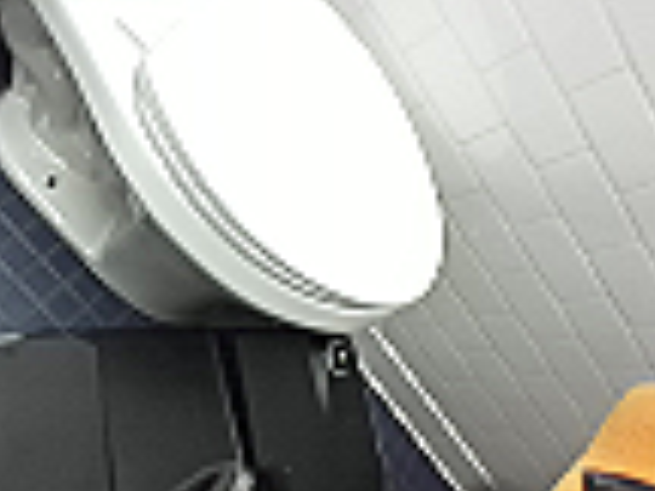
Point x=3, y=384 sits 53.9 cm from the camera.
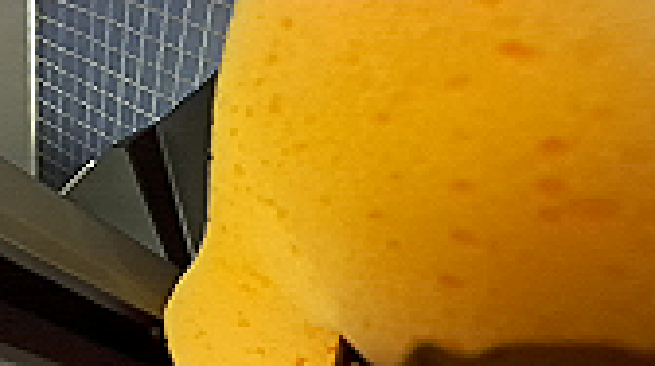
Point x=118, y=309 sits 19.2 cm from the camera.
